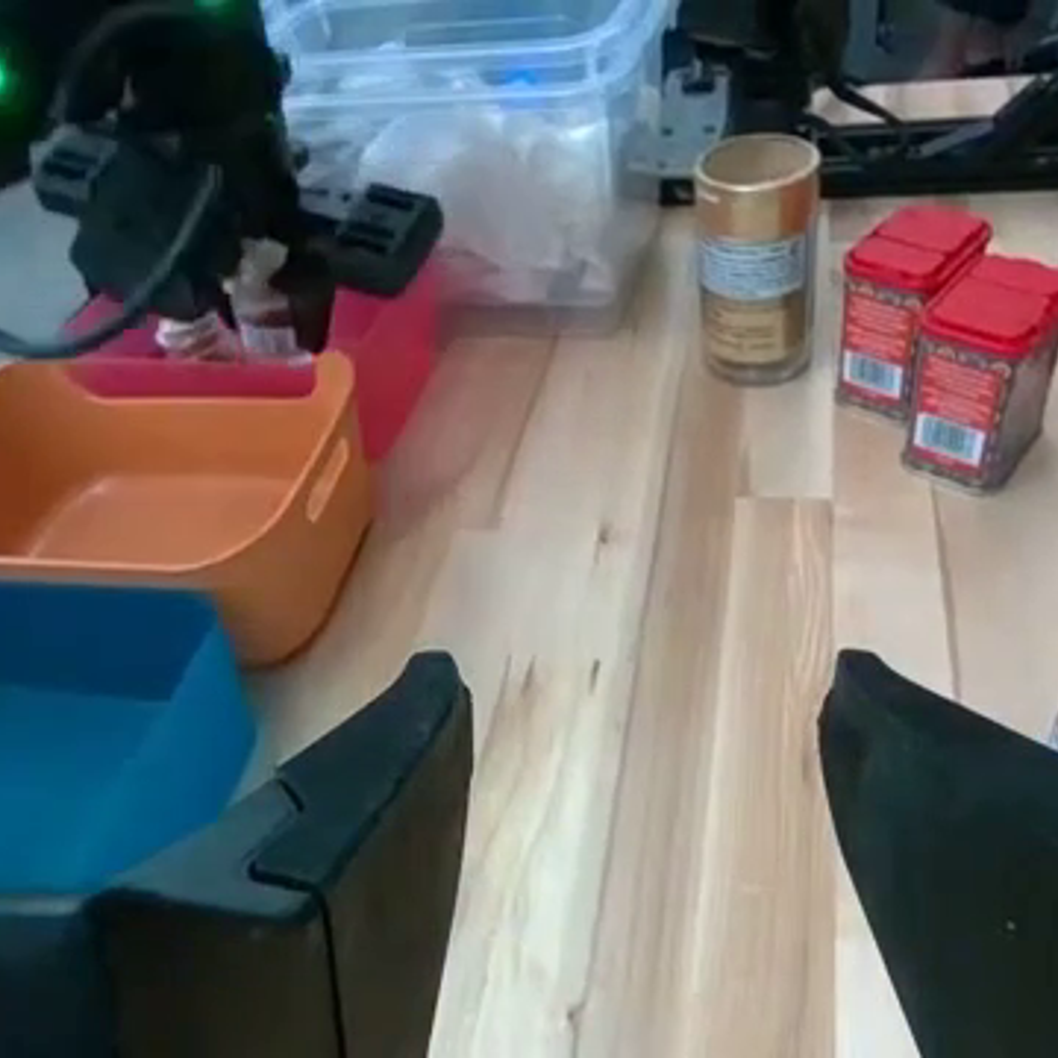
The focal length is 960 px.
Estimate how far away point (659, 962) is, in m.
0.303
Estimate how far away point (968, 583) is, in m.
0.394
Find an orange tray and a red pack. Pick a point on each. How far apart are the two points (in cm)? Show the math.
Orange tray: at (54, 483), depth ≈ 50.4 cm
Red pack: at (930, 239), depth ≈ 44.0 cm
Offset across the image ≈ 45.4 cm
Depth offset = 50.4 − 44.0 = 6.4 cm
Total distance = √(offset across the image² + depth offset²) = √(45.4² + 6.4²) = 45.8 cm
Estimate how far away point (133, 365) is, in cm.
48.6
